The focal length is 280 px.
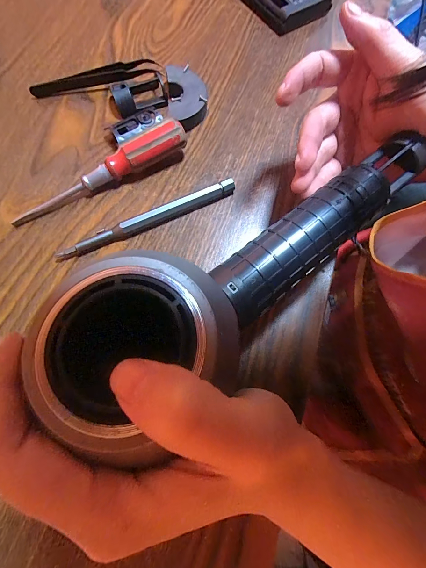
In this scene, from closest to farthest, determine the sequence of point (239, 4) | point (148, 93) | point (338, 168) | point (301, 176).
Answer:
point (301, 176) → point (338, 168) → point (148, 93) → point (239, 4)

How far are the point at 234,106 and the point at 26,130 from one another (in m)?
0.178

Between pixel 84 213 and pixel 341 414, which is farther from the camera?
pixel 341 414

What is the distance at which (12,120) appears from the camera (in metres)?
0.243

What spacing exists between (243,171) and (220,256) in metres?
0.079

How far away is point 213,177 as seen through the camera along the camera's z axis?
0.230 metres

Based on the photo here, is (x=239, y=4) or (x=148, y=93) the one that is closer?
(x=148, y=93)

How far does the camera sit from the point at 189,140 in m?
0.241

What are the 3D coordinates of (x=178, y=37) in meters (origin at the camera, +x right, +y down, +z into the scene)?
(-0.033, -0.244, 0.281)

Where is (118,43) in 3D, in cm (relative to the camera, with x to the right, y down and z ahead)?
(-9.0, -22.9, 27.3)

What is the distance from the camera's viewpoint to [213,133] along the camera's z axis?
0.245 metres

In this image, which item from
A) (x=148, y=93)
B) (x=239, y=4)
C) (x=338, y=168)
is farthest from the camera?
(x=239, y=4)

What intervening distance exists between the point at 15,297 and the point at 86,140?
0.454 ft

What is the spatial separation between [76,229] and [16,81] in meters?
0.164

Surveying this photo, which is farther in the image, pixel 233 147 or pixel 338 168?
pixel 233 147

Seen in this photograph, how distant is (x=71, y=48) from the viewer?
0.269m

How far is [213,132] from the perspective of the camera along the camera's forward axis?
245mm

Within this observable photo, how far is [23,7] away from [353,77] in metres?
0.316

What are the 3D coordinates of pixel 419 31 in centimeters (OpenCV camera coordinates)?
(94.4, -115.3, 125.5)

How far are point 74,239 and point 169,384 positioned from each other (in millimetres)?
172

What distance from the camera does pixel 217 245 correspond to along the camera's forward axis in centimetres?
21.1

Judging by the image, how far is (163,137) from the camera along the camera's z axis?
21.3cm

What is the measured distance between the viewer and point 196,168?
9.19 inches
